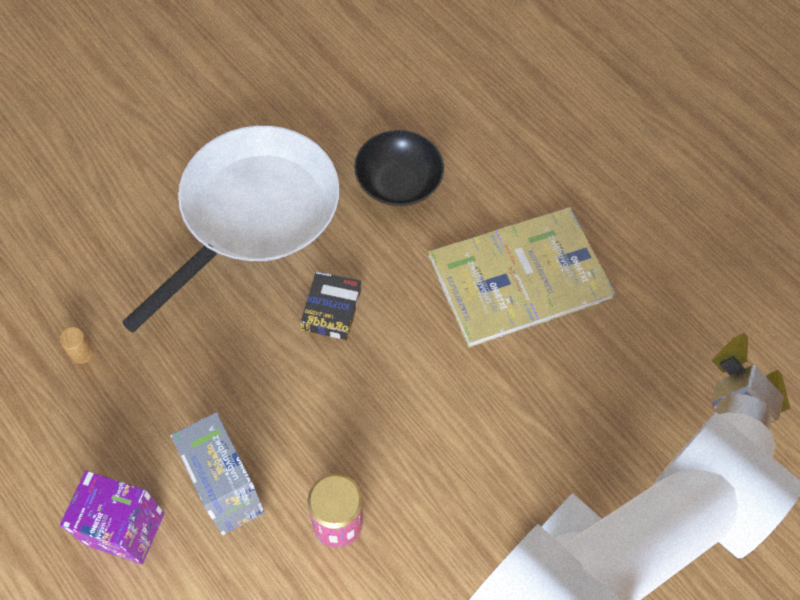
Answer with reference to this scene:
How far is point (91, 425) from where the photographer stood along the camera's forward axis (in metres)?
1.283

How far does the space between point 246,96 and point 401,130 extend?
27.2 cm

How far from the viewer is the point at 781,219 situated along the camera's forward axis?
57.63 inches

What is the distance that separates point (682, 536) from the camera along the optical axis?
2.922 ft

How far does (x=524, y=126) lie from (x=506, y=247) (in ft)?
0.794

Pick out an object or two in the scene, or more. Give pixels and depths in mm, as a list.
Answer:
- can [336, 510]: 1119 mm
- cylinder [76, 345]: 1276 mm

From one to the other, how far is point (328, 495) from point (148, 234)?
53.2 centimetres

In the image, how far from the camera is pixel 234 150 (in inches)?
57.77

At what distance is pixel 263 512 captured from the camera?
1232 millimetres

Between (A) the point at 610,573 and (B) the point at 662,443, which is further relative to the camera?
(B) the point at 662,443

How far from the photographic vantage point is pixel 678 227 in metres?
1.452

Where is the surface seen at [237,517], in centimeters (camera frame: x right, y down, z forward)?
(-20.6, 27.6, 119.0)

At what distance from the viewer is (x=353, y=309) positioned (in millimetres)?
1341

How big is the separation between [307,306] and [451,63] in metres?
0.523

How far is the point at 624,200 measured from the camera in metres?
1.471

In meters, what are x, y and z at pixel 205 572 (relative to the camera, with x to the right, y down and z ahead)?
(-0.249, 0.349, 1.201)

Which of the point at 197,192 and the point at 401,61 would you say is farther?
the point at 401,61

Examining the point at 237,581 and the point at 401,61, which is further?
the point at 401,61
